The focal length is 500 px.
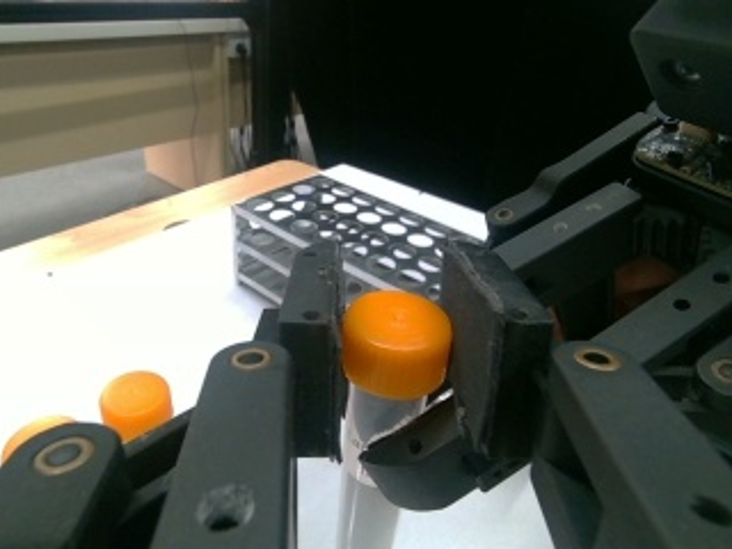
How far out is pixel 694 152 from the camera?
5.09 inches

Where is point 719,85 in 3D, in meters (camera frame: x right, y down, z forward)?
(0.080, -0.043, 0.117)

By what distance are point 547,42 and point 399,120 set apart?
1.361 feet

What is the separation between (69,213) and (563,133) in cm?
178.4

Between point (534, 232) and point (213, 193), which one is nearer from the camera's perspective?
point (534, 232)

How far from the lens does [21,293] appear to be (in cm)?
37.2

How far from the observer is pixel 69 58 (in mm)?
1337

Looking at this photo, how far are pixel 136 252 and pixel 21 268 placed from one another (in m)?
0.105

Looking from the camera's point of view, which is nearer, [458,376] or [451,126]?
[458,376]

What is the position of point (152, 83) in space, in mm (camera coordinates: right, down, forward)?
(-682, -609, 1541)

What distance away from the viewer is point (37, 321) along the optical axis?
0.347 metres

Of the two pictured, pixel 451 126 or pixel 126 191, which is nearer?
pixel 451 126

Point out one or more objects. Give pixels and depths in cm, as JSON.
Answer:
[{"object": "tube", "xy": [394, 353], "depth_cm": 8.7}]

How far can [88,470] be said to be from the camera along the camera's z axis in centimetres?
5.3

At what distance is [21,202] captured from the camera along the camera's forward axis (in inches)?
76.12

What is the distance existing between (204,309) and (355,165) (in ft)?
3.848

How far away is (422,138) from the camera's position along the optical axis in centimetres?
130.8

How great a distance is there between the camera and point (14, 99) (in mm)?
1277
